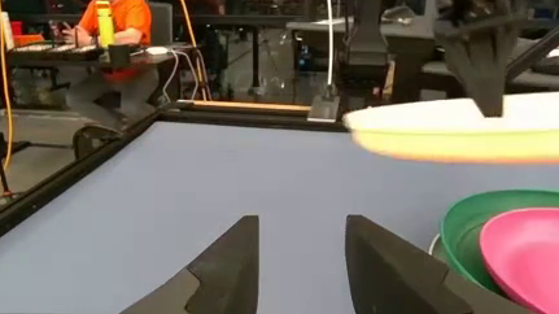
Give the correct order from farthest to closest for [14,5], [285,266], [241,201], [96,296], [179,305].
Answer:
[14,5], [241,201], [285,266], [96,296], [179,305]

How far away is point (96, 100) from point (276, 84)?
1458 mm

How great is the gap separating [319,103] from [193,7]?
2.998 meters

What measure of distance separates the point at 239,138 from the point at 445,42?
16.69 inches

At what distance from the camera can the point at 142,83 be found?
2317 millimetres

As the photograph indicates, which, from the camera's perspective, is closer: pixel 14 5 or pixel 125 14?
pixel 125 14

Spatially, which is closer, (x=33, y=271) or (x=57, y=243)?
(x=33, y=271)

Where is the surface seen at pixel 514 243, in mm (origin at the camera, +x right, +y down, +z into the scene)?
(209, 77, 380)

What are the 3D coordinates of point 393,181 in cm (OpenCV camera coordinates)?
(15.2, 3.2, 56.9)

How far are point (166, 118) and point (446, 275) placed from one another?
77.0 cm

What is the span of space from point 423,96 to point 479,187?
552mm

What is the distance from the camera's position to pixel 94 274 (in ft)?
1.205

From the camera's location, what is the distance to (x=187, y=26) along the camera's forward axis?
3.203 meters

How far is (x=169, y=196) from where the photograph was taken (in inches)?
19.99

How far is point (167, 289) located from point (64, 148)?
3.158m

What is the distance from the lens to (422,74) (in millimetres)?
1046

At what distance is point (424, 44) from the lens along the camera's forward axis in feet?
3.332

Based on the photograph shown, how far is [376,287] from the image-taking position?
84 mm

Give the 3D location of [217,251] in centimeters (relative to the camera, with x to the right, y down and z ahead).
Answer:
(-1.2, 1.8, 8.1)

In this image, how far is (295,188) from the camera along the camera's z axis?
0.540m

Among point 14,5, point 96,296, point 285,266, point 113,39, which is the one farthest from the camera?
point 14,5

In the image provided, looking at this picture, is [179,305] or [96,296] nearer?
[179,305]

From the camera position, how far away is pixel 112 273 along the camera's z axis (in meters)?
0.370
